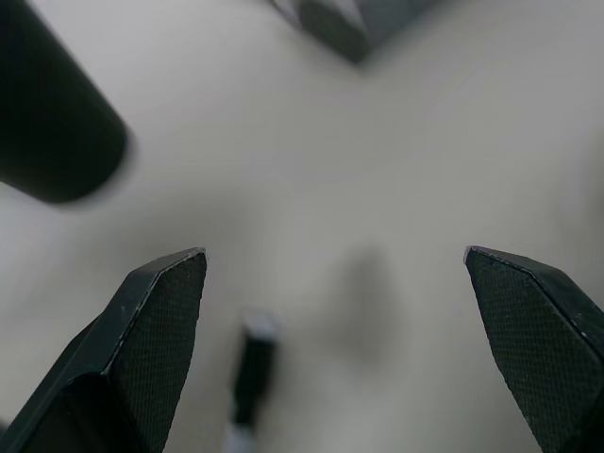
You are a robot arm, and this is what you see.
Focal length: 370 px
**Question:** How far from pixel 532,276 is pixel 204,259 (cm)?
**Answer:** Looks like 7.5 cm.

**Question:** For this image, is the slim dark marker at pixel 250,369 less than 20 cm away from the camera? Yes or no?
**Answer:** Yes.

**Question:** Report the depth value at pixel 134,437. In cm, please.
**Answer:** Close to 6.1 cm.

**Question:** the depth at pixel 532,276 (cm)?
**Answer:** About 7.2 cm.

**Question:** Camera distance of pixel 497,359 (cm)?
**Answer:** It's 8.7 cm away.

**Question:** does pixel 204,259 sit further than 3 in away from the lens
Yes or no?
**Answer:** Yes.

